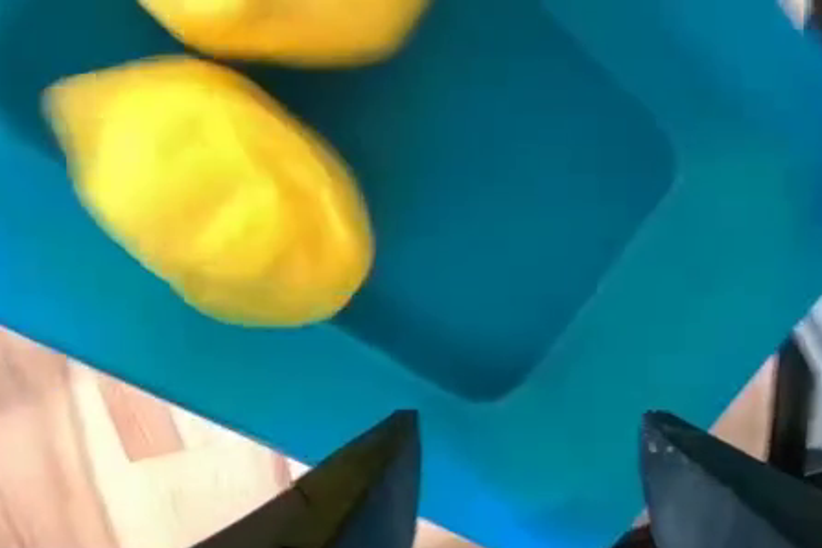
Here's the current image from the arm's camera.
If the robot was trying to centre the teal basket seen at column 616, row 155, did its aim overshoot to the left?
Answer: yes
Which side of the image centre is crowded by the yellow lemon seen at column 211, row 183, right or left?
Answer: left
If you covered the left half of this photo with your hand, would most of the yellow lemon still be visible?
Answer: no
